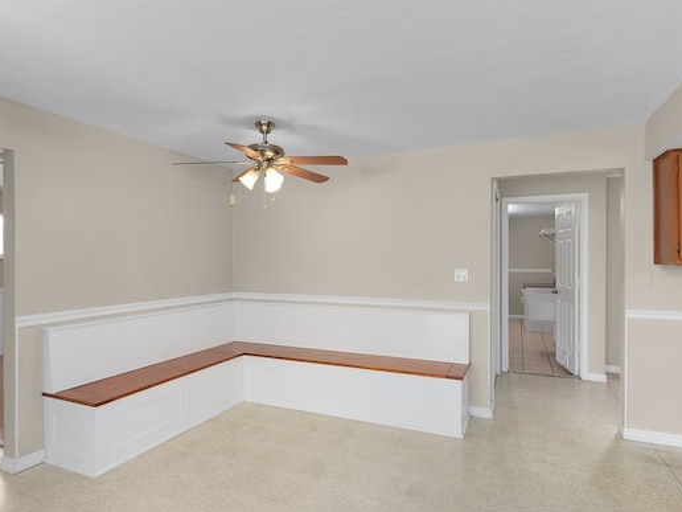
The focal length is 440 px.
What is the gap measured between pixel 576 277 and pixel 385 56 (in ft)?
13.3

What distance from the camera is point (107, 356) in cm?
331

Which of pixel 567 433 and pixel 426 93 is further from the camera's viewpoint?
pixel 567 433

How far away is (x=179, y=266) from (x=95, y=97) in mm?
1803

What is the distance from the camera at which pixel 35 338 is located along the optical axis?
9.28 feet

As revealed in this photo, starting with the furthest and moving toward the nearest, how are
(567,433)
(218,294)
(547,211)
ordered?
(547,211), (218,294), (567,433)

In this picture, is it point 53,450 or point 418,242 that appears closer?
point 53,450

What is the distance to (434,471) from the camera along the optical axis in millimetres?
2863

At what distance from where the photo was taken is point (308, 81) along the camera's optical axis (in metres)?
2.49

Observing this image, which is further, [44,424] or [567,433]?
[567,433]

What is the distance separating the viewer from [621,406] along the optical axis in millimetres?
3516

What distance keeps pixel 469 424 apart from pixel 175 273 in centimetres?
293

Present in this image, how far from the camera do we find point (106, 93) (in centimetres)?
262

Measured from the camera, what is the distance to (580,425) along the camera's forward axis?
3691 mm

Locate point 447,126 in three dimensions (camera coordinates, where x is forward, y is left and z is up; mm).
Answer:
(3397, -806, 986)

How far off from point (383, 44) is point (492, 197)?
216 centimetres

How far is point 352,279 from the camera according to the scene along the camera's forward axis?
4.38m

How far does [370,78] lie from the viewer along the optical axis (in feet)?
8.15

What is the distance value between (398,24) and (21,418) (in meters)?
3.22

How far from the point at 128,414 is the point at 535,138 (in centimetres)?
378

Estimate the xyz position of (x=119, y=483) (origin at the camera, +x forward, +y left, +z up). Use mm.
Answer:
(2606, 1357, -1393)

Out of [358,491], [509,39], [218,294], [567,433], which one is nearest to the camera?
[509,39]

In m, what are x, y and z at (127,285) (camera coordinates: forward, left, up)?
(3.56, 1.78, -0.24)
